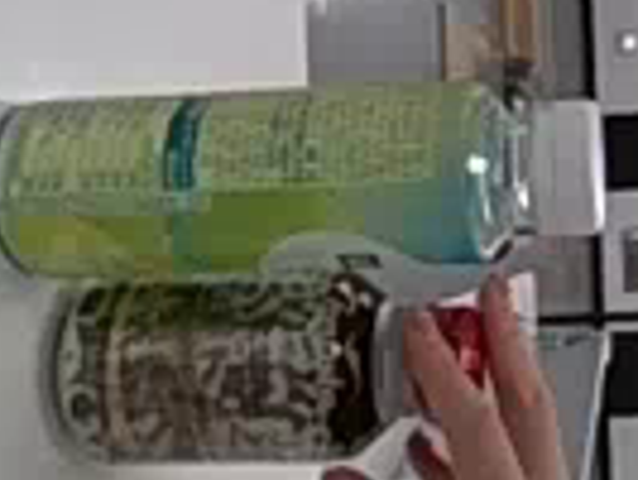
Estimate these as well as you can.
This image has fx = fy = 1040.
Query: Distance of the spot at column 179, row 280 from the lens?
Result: 33.4 cm
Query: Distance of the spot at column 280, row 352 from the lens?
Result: 32.0 cm
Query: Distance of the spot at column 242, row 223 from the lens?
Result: 30.4 cm
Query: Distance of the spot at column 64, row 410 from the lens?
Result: 35.2 cm
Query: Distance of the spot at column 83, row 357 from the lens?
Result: 34.6 cm
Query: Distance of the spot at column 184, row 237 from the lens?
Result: 31.2 cm
